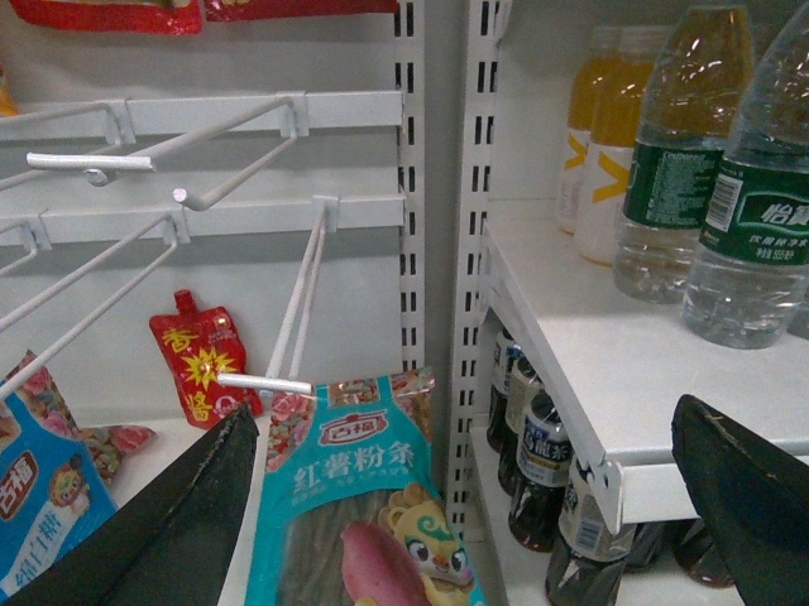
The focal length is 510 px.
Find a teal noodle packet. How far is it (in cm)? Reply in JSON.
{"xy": [355, 533], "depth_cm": 43.3}
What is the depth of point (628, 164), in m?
0.395
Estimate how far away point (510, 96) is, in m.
0.495
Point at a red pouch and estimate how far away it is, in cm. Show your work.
Location: (200, 346)
Edges: (172, 371), (242, 343)
Apparent size = sqrt((242 - 172)^2 + (371 - 343)^2) = 75 px
Physical size: about 8.5 cm
Distance = focal length * physical size / apparent size = 510 * 8.5 / 75 = 57.8 cm
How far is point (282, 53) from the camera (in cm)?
44.5
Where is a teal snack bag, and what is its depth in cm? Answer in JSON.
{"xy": [54, 498], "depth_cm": 36.9}
